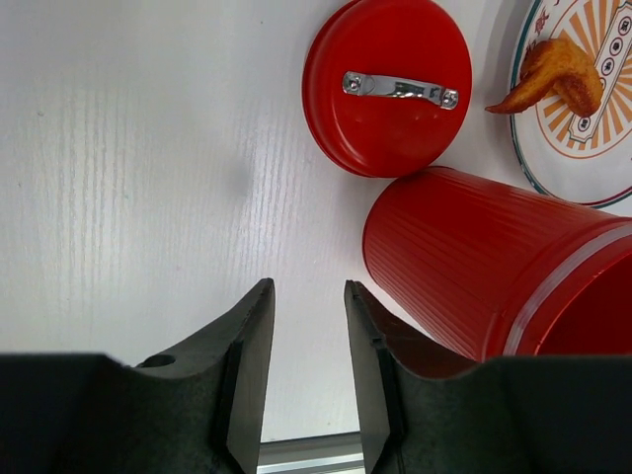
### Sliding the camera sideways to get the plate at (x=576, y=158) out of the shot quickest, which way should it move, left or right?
left

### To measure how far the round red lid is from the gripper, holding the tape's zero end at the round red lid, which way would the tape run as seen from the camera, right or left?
left

